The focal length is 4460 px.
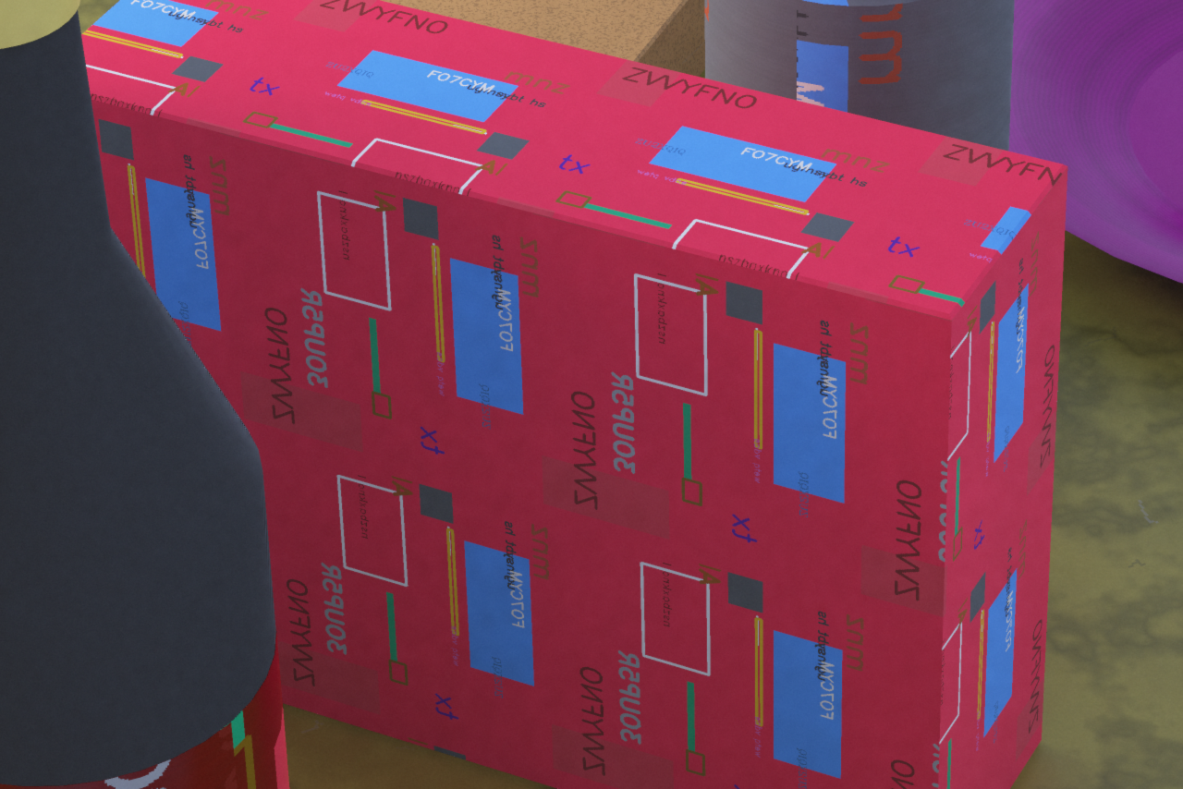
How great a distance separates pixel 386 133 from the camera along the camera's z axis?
92.9cm

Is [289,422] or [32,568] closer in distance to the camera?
[32,568]

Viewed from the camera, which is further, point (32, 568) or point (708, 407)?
point (708, 407)

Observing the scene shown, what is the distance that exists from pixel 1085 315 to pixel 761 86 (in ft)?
0.438

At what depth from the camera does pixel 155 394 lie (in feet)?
2.467

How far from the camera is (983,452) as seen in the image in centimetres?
91.0

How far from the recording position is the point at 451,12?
121.3 centimetres

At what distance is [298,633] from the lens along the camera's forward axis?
3.297 ft

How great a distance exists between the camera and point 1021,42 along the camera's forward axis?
4.004 feet

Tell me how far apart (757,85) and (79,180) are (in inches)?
13.67

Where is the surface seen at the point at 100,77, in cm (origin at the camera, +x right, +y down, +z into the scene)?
(-10.5, -6.8, 95.0)

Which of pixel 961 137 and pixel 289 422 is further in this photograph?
pixel 961 137

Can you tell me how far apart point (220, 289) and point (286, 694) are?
4.32 inches

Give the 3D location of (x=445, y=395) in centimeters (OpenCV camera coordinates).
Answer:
(-3.1, 0.0, 94.4)

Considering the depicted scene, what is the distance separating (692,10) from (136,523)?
0.500 metres

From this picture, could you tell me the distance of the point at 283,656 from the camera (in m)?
1.011

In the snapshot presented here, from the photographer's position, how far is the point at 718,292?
2.932 ft
